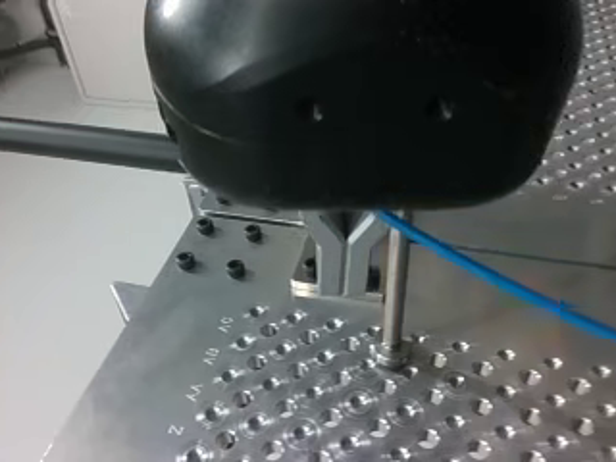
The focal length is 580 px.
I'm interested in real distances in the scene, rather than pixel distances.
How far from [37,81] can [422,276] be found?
201.1 cm

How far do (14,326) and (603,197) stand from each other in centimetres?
120.4

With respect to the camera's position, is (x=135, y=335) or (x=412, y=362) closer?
(x=412, y=362)

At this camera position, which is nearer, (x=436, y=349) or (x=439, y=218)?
(x=436, y=349)

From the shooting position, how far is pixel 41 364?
45.38 inches

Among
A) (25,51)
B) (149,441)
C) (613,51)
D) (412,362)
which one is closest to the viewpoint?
(149,441)

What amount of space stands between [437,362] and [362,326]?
1.54 inches

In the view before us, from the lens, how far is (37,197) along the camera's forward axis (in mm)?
1533

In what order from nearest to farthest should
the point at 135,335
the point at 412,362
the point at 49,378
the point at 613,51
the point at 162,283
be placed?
the point at 412,362 → the point at 135,335 → the point at 162,283 → the point at 613,51 → the point at 49,378

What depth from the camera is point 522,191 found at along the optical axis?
0.36 m

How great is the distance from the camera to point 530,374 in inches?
10.18

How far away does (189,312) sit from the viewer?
29.6cm

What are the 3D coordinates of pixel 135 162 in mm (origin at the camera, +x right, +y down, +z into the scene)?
(-141, -56, 479)

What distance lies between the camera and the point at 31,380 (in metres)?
1.13

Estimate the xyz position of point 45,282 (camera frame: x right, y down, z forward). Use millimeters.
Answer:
(-594, 115, 1313)

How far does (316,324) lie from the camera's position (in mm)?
287

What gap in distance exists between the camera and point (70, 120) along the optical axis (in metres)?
1.79

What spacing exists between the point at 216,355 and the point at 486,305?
5.30 inches

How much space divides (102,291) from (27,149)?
2.749ft

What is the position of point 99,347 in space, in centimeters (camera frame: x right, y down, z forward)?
(-42.4, 23.7, 117.6)

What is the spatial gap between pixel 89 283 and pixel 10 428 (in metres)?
0.35

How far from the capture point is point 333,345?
0.908 feet
